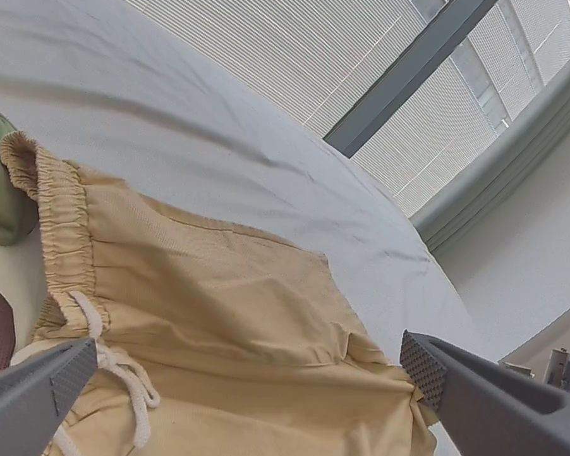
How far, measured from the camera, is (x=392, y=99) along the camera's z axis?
4.371ft

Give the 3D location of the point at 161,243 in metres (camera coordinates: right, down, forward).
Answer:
(-0.075, 0.011, 0.193)

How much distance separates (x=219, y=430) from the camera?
0.225m

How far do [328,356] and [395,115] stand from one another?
1.362 metres

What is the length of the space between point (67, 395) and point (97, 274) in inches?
4.76

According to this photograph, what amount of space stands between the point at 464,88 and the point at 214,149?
1.450m

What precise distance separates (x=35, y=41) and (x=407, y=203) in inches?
73.13

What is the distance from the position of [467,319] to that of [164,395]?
1.123m

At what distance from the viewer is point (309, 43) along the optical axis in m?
1.190

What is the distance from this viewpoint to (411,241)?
122.0 centimetres

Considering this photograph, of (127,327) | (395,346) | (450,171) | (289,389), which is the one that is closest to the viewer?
(127,327)

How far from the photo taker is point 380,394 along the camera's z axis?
1.123ft

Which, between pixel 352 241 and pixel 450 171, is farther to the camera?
pixel 450 171

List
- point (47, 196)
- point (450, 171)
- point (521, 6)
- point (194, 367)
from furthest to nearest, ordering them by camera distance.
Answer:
point (450, 171), point (521, 6), point (194, 367), point (47, 196)

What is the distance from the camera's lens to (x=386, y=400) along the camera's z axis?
35.3cm

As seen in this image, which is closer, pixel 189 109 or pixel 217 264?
pixel 217 264

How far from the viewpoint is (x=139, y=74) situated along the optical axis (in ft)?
1.668

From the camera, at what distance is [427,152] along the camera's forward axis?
1638mm

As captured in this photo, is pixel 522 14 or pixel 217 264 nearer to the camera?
pixel 217 264

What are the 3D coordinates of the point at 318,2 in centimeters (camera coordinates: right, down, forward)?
(14.9, -84.8, 107.5)

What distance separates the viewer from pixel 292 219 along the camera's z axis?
1.864ft

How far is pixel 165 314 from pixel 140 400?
0.188 feet

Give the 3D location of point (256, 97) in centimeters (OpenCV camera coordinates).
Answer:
(-9.0, -43.0, 102.6)
